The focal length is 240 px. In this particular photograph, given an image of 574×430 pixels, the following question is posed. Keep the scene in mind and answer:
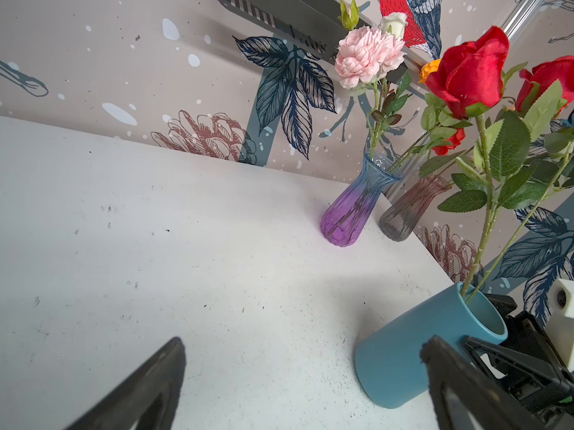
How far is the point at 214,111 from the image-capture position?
619mm

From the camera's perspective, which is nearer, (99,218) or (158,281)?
(158,281)

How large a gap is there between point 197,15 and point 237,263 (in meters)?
0.467

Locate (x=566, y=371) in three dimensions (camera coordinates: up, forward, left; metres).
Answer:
(-0.157, 0.240, -0.298)

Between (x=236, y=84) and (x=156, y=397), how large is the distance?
2.058 feet

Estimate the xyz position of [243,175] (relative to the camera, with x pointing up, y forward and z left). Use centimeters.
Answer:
(10.4, 67.4, 11.6)

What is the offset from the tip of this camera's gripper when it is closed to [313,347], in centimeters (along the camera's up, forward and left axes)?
(-15.7, 31.0, -3.9)

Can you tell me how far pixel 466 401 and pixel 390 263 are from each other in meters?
0.639

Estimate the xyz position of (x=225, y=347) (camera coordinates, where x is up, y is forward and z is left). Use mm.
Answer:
(-176, 356, 86)

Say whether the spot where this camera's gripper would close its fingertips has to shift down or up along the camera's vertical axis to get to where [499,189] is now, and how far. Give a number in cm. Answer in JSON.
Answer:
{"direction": "up", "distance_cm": 8.0}

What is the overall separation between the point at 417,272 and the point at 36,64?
0.953 metres

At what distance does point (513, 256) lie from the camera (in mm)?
635

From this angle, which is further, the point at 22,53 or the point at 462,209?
the point at 22,53

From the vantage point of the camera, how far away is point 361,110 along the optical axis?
746 mm

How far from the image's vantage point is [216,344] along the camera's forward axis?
354 mm

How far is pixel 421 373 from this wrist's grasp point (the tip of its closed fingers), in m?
0.324

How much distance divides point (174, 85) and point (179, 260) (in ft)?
1.234

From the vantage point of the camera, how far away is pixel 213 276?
1.402 feet

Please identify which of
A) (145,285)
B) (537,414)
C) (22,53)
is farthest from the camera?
(22,53)

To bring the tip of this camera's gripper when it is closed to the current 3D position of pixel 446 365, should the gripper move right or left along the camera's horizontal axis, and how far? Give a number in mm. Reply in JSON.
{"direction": "right", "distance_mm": 47}

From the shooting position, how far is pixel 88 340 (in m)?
0.307

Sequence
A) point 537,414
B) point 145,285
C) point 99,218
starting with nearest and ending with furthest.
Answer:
point 537,414 → point 145,285 → point 99,218

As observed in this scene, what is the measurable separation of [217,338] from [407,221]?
605 mm

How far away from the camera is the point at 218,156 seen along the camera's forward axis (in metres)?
0.697

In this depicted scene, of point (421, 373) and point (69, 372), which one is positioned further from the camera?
point (421, 373)

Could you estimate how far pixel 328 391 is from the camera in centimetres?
36.8

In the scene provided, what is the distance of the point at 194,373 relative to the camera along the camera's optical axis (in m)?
0.322
